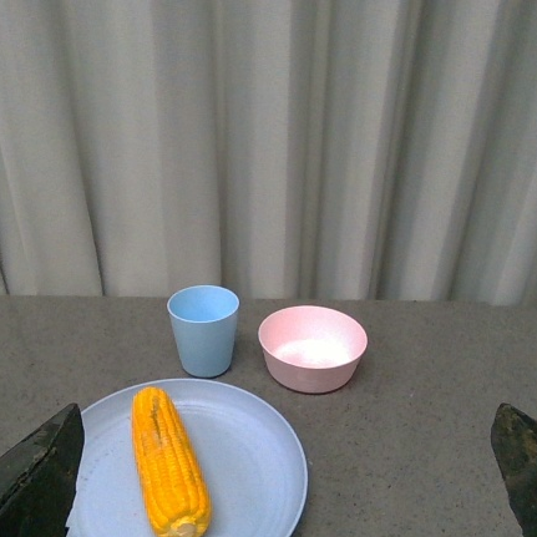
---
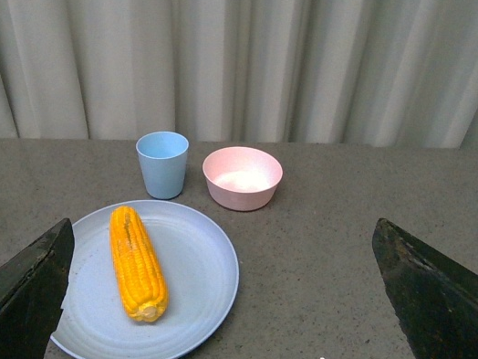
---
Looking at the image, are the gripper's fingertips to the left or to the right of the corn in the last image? right
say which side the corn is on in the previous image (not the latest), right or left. left
